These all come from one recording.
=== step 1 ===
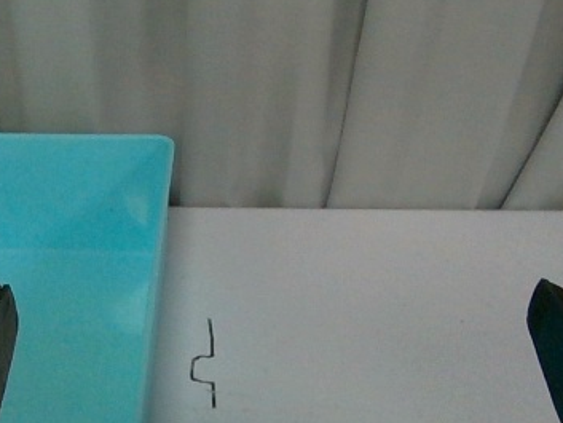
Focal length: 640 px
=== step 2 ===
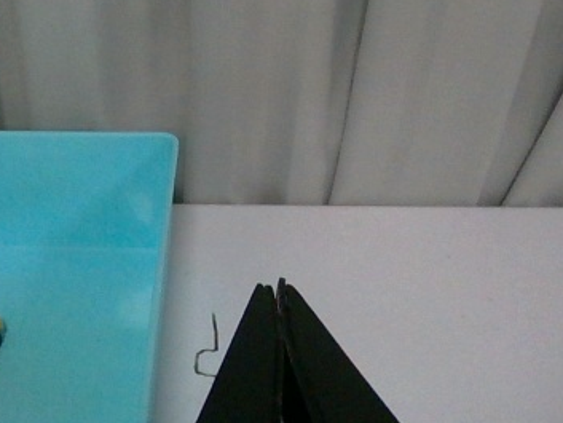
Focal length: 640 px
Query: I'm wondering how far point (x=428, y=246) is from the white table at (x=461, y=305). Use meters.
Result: 0.065
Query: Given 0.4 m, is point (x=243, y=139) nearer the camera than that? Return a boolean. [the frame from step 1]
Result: False
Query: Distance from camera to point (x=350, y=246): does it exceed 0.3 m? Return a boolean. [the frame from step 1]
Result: True
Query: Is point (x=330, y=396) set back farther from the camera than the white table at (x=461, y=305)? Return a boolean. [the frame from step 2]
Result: False
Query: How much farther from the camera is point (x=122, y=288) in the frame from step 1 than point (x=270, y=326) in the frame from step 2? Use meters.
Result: 0.369
